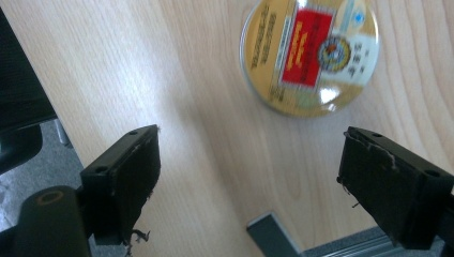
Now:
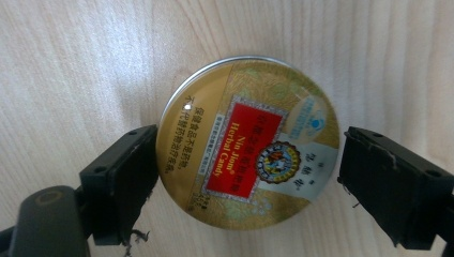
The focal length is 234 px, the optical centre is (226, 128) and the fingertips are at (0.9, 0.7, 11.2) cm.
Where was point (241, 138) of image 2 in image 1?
[304, 35]
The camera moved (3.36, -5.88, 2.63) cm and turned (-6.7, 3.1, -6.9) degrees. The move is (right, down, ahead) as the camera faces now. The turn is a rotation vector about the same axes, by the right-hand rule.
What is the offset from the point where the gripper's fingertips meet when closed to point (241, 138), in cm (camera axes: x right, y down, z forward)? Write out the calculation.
In image 1: (304, 35)
Lens distortion: small
Without the rotation = (304, 35) rotated by (6.7, -3.1, 6.9) degrees = (306, 14)
Disparity in y = 14 - 138 = -124 px
Pixels from centre = 14 - 128 = -114 px
Depth = (focal length * move down - pixels from centre * move ahead) / disparity = (234 * (-5.88) - (-114) * 2.63) / (-124) = (-1375.92 - (-299.82)) / (-124) = -1076.1 / (-124) = 8.7 cm
Right of the camera = (x - centre x) * depth / focal length = (241 - 226) * 8.7 / 234 = 0.6 cm
Down from the camera = (y - centre y) * depth / focal length = (138 - 128) * 8.7 / 234 = 0.4 cm
From the fingertips = (right, down, depth) - fingertips = (0.6, 0.4, 8.7) - (0.9, 0.7, 11.2) = (-0.3, -0.3, -2.5) cm
Between the fingers? maybe
